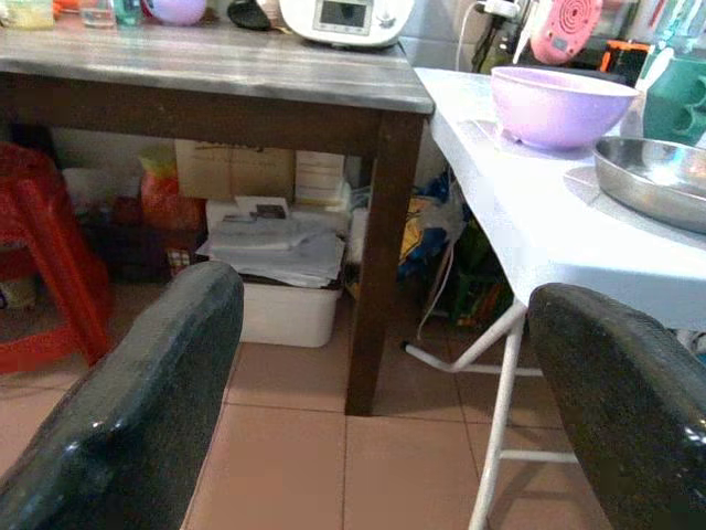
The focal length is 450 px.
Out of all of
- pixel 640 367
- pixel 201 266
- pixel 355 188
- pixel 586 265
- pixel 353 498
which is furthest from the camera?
pixel 355 188

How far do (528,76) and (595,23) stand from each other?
1.541ft

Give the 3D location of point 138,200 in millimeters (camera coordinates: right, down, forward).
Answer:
(-625, -172, 1273)

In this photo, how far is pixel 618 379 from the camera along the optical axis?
7.1 cm

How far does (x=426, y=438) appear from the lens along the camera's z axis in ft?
3.24

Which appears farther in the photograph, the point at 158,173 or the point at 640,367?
the point at 158,173

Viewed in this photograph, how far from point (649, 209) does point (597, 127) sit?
136 mm

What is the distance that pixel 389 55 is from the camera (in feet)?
3.01

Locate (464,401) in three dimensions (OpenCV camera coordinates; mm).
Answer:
(258, 340, 1086)

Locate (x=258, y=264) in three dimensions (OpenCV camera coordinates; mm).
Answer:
(-232, 8, 1048)

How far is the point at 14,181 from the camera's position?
2.771 ft

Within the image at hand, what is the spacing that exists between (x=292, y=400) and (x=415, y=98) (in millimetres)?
725

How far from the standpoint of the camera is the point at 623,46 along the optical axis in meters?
0.82

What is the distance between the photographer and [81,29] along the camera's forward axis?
0.84 metres

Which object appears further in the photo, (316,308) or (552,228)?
(316,308)

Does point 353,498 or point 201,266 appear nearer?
point 201,266

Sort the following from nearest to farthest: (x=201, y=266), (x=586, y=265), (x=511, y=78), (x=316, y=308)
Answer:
(x=201, y=266), (x=586, y=265), (x=511, y=78), (x=316, y=308)

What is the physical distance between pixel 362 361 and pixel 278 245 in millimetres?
359

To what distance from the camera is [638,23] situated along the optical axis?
0.87 meters

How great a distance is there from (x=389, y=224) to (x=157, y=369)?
0.69 metres

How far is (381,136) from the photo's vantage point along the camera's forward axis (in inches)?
25.39

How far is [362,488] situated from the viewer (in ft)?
2.90

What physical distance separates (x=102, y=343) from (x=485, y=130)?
1.00 meters
